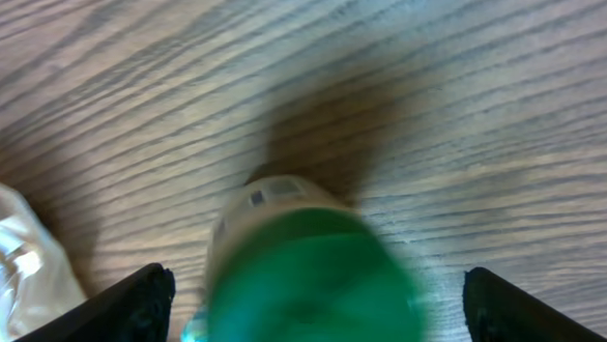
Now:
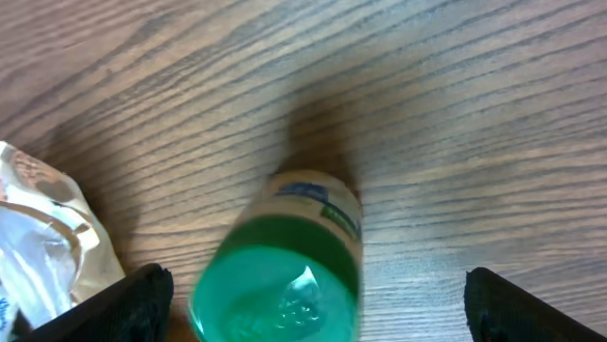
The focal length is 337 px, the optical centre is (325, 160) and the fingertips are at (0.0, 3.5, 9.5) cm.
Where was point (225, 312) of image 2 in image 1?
out of view
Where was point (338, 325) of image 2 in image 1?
out of view
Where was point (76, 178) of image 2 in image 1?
[22, 191]
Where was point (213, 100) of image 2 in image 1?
[176, 100]
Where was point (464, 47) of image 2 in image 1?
[465, 36]
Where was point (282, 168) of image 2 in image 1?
[256, 177]
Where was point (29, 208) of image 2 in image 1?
out of view
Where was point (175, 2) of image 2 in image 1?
out of view
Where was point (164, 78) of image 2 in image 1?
[119, 75]
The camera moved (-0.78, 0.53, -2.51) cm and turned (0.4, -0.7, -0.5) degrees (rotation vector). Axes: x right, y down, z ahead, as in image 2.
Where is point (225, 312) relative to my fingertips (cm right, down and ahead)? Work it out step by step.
Match in image 1: out of view, so can't triangulate
Estimated depth ≈ 10.1 cm
Right of the camera = (x - centre x) * depth / focal length = (225 - 325) * 10.1 / 337 = -3.0 cm
Down from the camera = (y - centre y) * depth / focal length = (312 - 160) * 10.1 / 337 = 4.6 cm
From the fingertips = (right, down, depth) - fingertips = (-3.0, 4.6, 10.1) - (0.0, 3.5, 9.5) = (-3.0, 1.1, 0.6) cm
Between the fingers? maybe
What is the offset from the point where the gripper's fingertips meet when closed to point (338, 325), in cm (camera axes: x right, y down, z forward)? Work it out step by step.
Match in image 1: out of view, so can't triangulate
Estimated depth ≈ 10.2 cm
Right of the camera = (x - centre x) * depth / focal length = (338 - 325) * 10.2 / 337 = 0.4 cm
Down from the camera = (y - centre y) * depth / focal length = (325 - 160) * 10.2 / 337 = 5.0 cm
From the fingertips = (right, down, depth) - fingertips = (0.4, 5.0, 10.2) - (0.0, 3.5, 9.5) = (0.4, 1.5, 0.7) cm
Between the fingers? maybe
